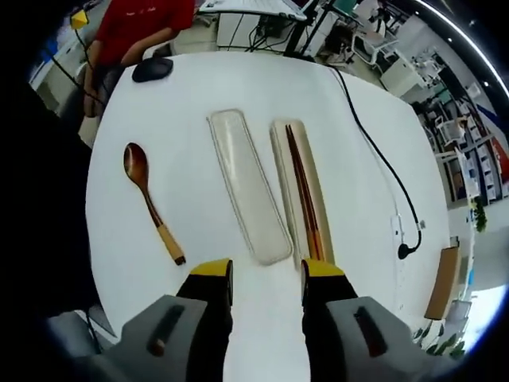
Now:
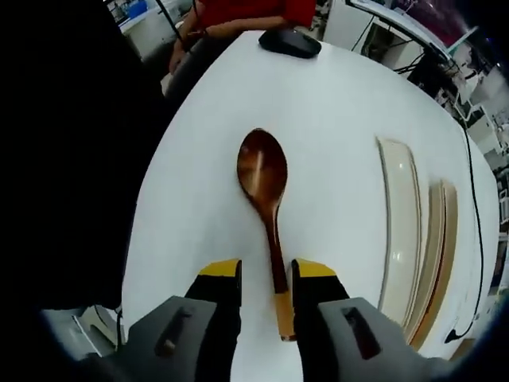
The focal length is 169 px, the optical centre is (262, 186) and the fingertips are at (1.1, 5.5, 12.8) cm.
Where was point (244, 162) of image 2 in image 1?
[126, 163]
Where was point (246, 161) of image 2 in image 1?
[126, 162]
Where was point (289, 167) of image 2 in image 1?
[149, 159]
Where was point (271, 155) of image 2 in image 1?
[137, 155]
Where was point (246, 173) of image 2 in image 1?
[127, 168]
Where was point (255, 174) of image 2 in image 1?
[130, 168]
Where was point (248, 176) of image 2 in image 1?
[130, 170]
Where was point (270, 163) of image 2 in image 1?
[140, 159]
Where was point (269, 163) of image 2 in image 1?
[139, 160]
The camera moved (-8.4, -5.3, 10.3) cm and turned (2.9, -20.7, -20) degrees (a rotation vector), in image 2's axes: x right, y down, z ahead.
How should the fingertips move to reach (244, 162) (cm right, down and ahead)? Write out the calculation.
In image 1: (126, 163)
Lens distortion: too large to triangulate
Depth by eye ≈ 13.5 cm
Right of the camera = (x - centre x) * depth / focal length = (244 - 262) * 13.5 / 169 = -1.4 cm
Down from the camera = (y - centre y) * depth / focal length = (162 - 186) * 13.5 / 169 = -1.9 cm
Offset = (right, down, depth) - fingertips = (-1.4, -1.9, 13.5) - (1.1, 5.5, 12.8) = (-2.5, -7.4, 0.7) cm
Between the fingers? no
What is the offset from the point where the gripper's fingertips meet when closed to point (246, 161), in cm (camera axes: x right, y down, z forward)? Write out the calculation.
In image 1: (126, 162)
Lens distortion: too large to triangulate
Depth by eye ≈ 13.5 cm
Right of the camera = (x - centre x) * depth / focal length = (246 - 262) * 13.5 / 169 = -1.3 cm
Down from the camera = (y - centre y) * depth / focal length = (161 - 186) * 13.5 / 169 = -2.0 cm
Offset = (right, down, depth) - fingertips = (-1.3, -2.0, 13.5) - (1.1, 5.5, 12.8) = (-2.4, -7.5, 0.7) cm
Between the fingers? no
